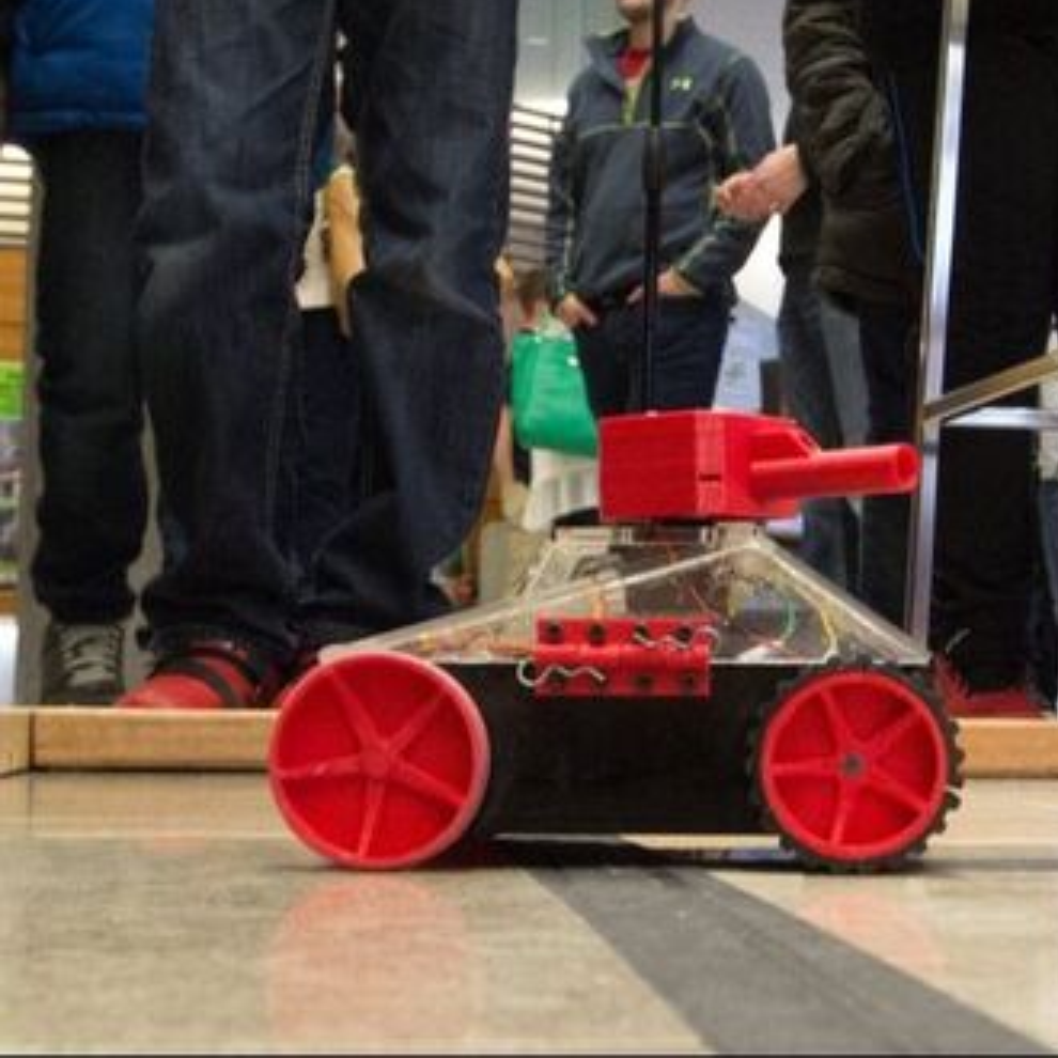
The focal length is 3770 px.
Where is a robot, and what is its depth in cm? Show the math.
Location: (642, 681)
Edges: (270, 764), (899, 629)
Apparent size = sqrt((899 - 270)^2 + (764 - 629)^2) = 643 px
Real size: about 23.4 cm
Depth = focal length * real size / apparent size = 3770 * 23.4 / 643 = 137.2 cm
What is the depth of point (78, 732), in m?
1.97
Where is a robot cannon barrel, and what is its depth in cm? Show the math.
Location: (732, 466)
Edges: (601, 466), (915, 469)
Apparent size = sqrt((915 - 601)^2 + (469 - 466)^2) = 314 px
Real size: about 11.8 cm
Depth = focal length * real size / apparent size = 3770 * 11.8 / 314 = 141.7 cm
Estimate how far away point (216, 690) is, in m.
2.05
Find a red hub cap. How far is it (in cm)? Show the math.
Location: (379, 761)
Edges: (270, 748), (488, 771)
Apparent size = sqrt((488 - 270)^2 + (771 - 748)^2) = 219 px
Real size: about 7.8 cm
Depth = focal length * real size / apparent size = 3770 * 7.8 / 219 = 134.3 cm
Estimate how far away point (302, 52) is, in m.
2.12
